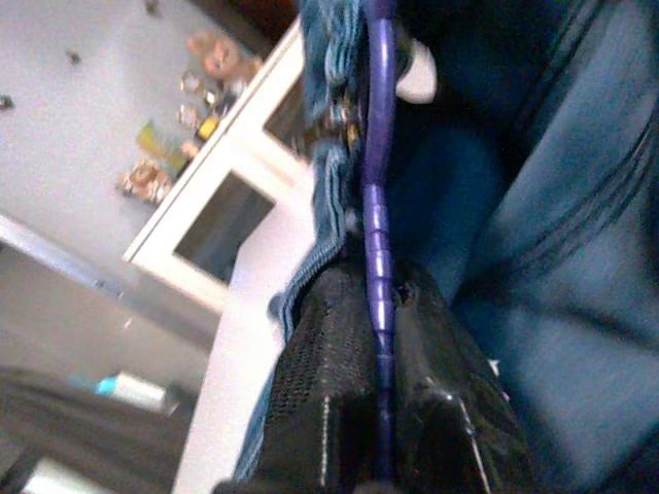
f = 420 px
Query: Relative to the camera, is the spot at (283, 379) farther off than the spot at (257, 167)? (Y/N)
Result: N
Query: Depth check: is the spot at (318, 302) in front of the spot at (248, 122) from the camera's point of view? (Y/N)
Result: Y
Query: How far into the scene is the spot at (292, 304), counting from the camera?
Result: roughly 83 millimetres
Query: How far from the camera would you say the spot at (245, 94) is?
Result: roughly 977 millimetres
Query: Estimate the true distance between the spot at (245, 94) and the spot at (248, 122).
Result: roughly 70 millimetres
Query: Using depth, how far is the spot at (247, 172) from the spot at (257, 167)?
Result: roughly 27 millimetres
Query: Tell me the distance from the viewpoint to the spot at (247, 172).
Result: roughly 976 millimetres
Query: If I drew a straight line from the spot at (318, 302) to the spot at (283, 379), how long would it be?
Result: roughly 15 millimetres
